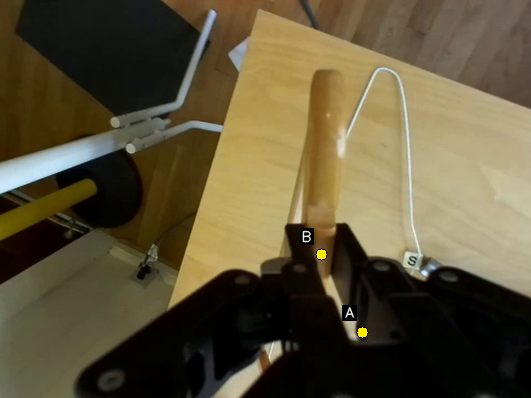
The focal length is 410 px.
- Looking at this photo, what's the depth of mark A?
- Roughly 131 millimetres.
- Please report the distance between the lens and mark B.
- Roughly 159 millimetres.
